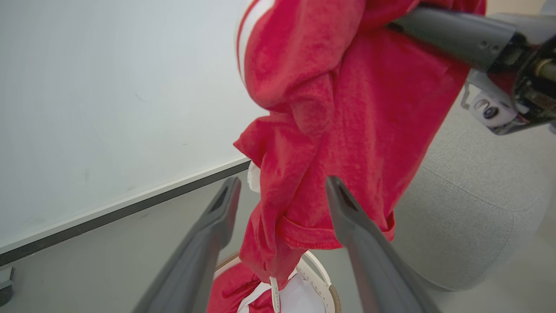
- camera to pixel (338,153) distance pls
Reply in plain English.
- In this image, the depth of pixel (338,153) is roughly 14.1 centimeters.
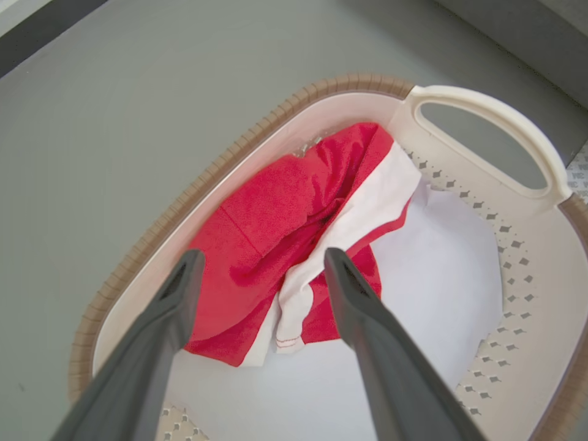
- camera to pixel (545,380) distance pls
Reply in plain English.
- In this image, the depth of pixel (545,380) is roughly 16.3 centimeters.
